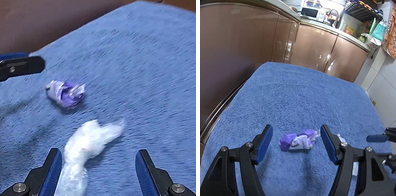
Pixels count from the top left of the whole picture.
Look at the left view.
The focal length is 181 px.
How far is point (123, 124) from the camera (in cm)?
21.3
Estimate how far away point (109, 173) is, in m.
0.181
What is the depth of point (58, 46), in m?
0.371
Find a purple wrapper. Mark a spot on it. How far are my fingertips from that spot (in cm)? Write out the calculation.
Where the fingertips would meet: at (100, 155), depth ≈ 12.9 cm
Purple wrapper: at (67, 93), depth ≈ 23.6 cm
Ahead = object depth − fingertip depth = 23.6 − 12.9 = 10.7 cm
Right of the fingertips ≈ -4.3 cm
Down from the fingertips ≈ -5.3 cm
Total distance = √(ahead² + right² + down²) = √(10.7² + (-4.3)² + (-5.3)²) = 12.7 cm
